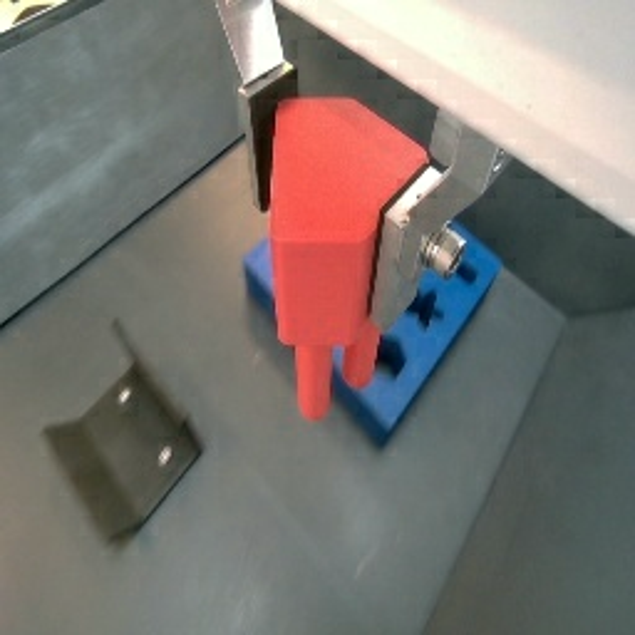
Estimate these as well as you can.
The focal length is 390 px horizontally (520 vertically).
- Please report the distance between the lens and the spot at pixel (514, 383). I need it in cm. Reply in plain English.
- Estimated at 46.6 cm.
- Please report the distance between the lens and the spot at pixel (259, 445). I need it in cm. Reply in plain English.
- Estimated at 42.6 cm.
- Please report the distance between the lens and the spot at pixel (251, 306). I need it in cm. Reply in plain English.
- Estimated at 50.1 cm.
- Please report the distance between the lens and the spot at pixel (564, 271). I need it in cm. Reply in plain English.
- Estimated at 48.8 cm.
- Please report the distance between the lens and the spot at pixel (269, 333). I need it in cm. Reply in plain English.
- Estimated at 48.5 cm.
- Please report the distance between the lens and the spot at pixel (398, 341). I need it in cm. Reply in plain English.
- Estimated at 42.9 cm.
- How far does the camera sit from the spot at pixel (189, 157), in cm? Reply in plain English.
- Maybe 58.8 cm.
